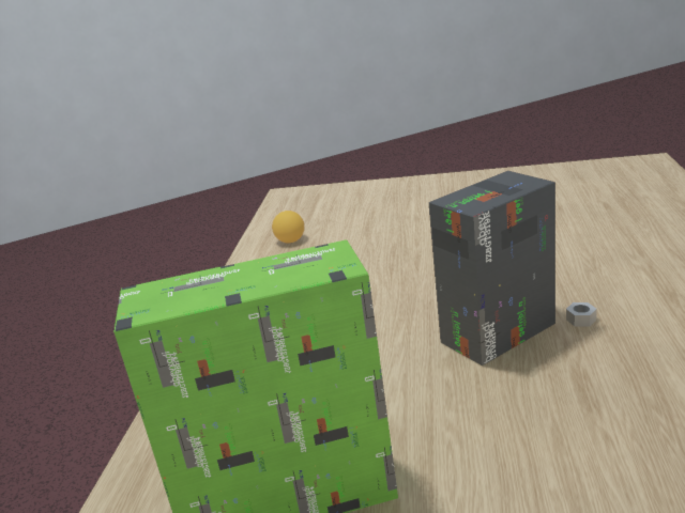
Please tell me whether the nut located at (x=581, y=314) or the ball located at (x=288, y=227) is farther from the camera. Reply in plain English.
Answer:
That's the ball.
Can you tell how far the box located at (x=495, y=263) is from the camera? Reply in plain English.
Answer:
The depth is 61.8 centimeters.
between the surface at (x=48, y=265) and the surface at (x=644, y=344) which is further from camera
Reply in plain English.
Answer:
The surface at (x=48, y=265) is farther.
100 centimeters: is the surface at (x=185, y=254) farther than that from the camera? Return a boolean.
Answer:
true
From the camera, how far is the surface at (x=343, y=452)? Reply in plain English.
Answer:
It's about 48.4 centimeters away.
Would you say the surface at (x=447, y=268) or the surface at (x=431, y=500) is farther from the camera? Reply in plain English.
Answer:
The surface at (x=447, y=268) is further away.
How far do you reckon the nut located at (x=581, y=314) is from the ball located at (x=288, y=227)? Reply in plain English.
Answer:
Just about 43.0 centimeters.
